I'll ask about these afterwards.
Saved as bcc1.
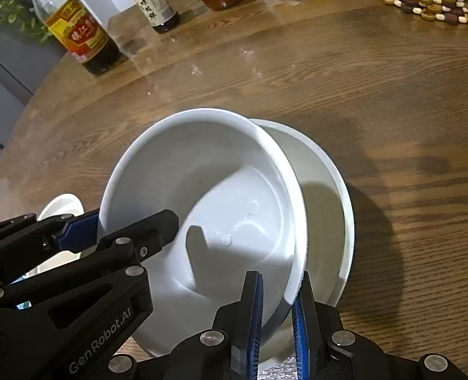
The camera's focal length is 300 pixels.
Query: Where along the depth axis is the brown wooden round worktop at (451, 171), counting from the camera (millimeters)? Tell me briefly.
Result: About 163 mm from the camera.
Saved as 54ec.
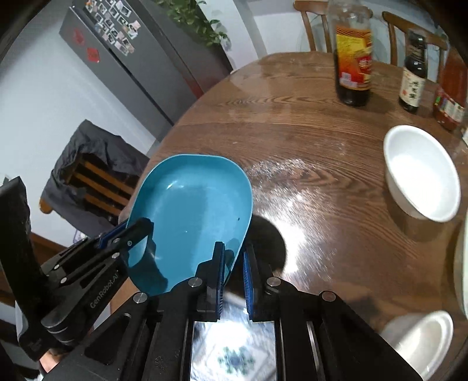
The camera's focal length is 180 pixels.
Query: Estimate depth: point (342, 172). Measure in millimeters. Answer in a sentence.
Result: It's about 184 mm away.
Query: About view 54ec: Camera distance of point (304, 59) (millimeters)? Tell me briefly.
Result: Somewhere near 322 mm.
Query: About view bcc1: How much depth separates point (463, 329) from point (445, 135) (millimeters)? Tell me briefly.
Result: Roughly 54 mm farther from the camera.
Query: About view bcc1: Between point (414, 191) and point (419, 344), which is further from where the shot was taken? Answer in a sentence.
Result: Point (414, 191), it's more distant.
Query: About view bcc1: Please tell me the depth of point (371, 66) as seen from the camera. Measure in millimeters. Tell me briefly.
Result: 229 mm, roughly.
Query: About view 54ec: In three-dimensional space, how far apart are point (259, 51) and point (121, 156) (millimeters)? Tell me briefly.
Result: Estimated: 1105 mm.
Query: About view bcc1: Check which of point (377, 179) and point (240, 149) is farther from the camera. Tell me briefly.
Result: Looks like point (377, 179).
